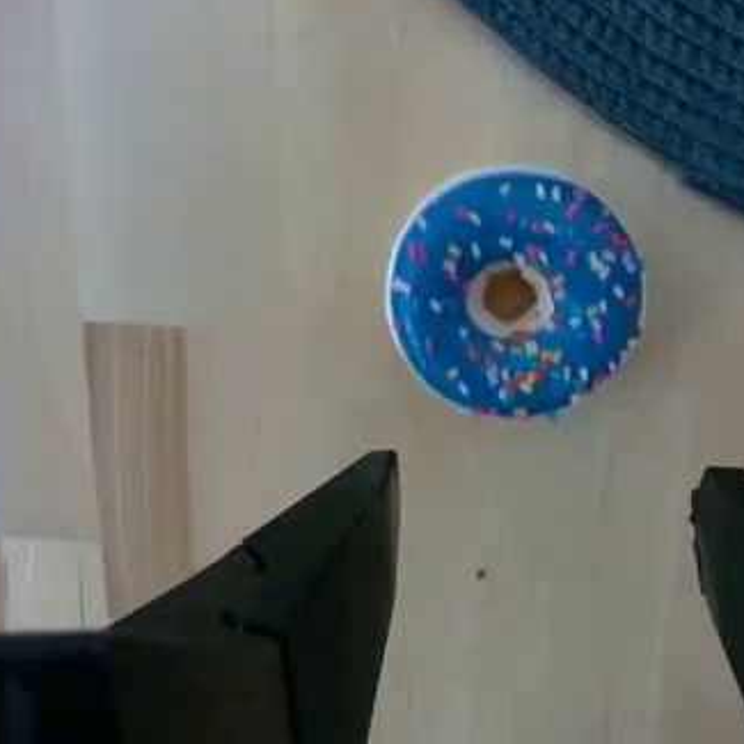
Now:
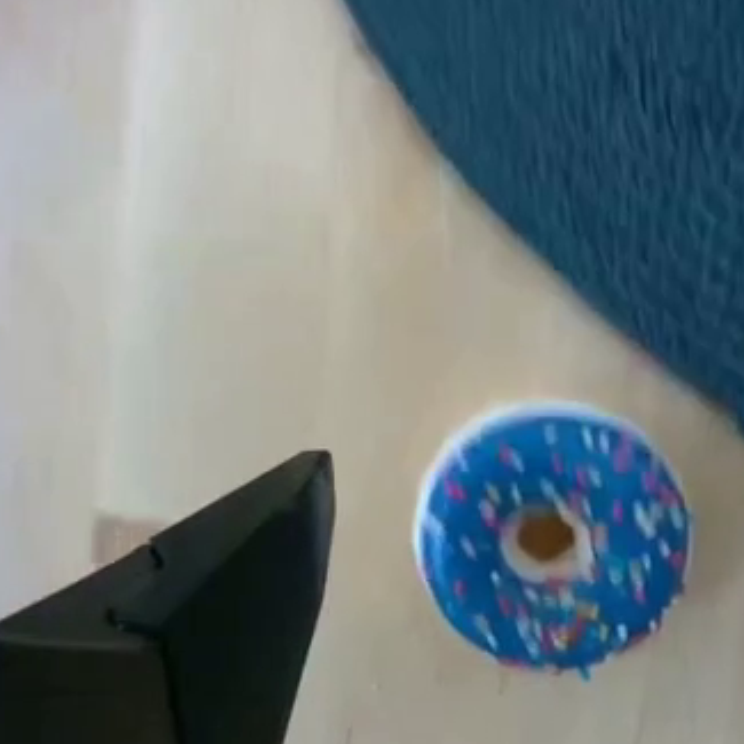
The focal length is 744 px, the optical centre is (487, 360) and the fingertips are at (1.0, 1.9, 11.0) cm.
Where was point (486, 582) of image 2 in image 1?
[455, 338]
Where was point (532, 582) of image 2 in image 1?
[497, 335]
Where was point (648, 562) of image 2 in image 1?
[605, 305]
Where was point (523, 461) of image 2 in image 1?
[481, 220]
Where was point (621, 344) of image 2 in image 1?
[570, 104]
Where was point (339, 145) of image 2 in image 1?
out of view
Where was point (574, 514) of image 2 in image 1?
[533, 268]
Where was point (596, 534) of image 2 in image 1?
[554, 284]
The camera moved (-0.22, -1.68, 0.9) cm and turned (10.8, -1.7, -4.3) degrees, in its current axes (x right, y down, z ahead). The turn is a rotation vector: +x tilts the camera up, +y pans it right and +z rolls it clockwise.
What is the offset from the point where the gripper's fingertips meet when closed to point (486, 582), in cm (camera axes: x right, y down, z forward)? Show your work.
Same point in image 1: (455, 338)
Lens distortion: small
With the camera's turn undone = (455, 338) rotated by (-10.8, 1.7, 4.3) degrees = (473, 478)
Parallax in y = 478 - 582 = -104 px
Pixels from centre = 478 - 360 = 118 px
Depth = (focal length * move down - pixels from centre * move ahead) / parallax = (744 * (-1.68) - 118 * 0.9) / (-104) = (-1249.92 - 106.2) / (-104) = -1356.12 / (-104) = 13.0 cm
Right of the camera = (x - centre x) * depth / focal length = (486 - 487) * 13.0 / 744 = 0.0 cm
Down from the camera = (y - centre y) * depth / focal length = (582 - 360) * 13.0 / 744 = 3.9 cm
Offset = (right, down, depth) - fingertips = (0.0, 3.9, 13.0) - (1.0, 1.9, 11.0) = (-1.0, 2.0, 2.0) cm
Between the fingers? no
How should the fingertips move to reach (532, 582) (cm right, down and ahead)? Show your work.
Same point in image 1: (497, 335)
Lens distortion: small
With the camera's turn undone = (497, 335) rotated by (-10.8, 1.7, 4.3) degrees = (516, 478)
Parallax in y = 478 - 582 = -104 px
Pixels from centre = 478 - 360 = 118 px
Depth = (focal length * move down - pixels from centre * move ahead) / parallax = (744 * (-1.68) - 118 * 0.9) / (-104) = (-1249.92 - 106.2) / (-104) = -1356.12 / (-104) = 13.0 cm
Right of the camera = (x - centre x) * depth / focal length = (532 - 487) * 13.0 / 744 = 0.8 cm
Down from the camera = (y - centre y) * depth / focal length = (582 - 360) * 13.0 / 744 = 3.9 cm
Offset = (right, down, depth) - fingertips = (0.8, 3.9, 13.0) - (1.0, 1.9, 11.0) = (-0.2, 2.0, 2.0) cm
Between the fingers? no
